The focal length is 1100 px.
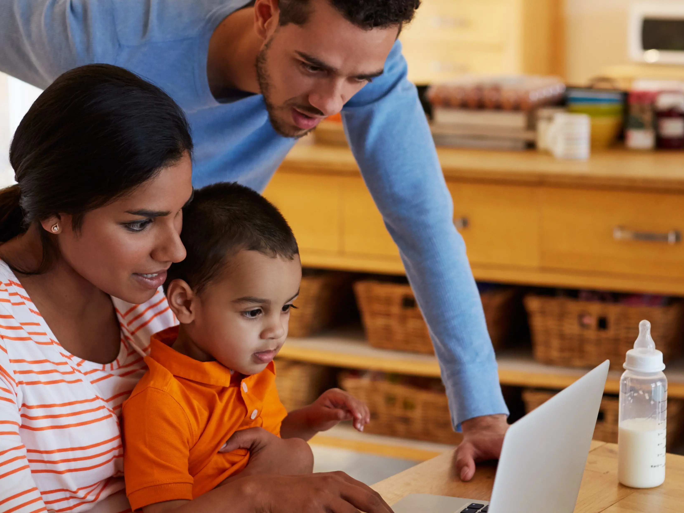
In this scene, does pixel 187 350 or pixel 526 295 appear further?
pixel 526 295

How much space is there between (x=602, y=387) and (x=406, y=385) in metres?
1.80

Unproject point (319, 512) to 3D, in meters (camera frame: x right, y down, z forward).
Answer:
(-0.02, 0.23, 0.99)

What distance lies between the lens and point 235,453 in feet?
3.84

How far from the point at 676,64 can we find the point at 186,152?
4.79 metres

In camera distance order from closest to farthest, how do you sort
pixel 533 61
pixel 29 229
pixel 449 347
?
pixel 29 229 → pixel 449 347 → pixel 533 61

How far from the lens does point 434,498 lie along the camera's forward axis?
1.15m

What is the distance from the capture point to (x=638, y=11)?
544 centimetres

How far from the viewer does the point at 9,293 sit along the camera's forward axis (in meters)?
1.07

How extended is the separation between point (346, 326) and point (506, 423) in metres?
1.58

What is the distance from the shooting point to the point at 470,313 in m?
1.48

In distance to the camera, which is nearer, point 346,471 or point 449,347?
point 449,347

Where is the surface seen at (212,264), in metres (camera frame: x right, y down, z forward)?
(-0.14, 0.01, 1.18)

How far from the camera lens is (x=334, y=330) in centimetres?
293

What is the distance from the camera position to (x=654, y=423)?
1.16 meters

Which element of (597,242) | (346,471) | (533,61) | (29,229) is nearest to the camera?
(29,229)

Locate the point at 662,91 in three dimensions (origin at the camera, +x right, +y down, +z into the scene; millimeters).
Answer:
(800, -412, 2709)

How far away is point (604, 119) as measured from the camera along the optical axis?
275 centimetres

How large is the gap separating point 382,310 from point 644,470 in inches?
62.4

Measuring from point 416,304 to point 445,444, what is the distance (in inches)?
16.3

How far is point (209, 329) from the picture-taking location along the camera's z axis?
119cm

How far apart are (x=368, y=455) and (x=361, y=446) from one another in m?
0.09
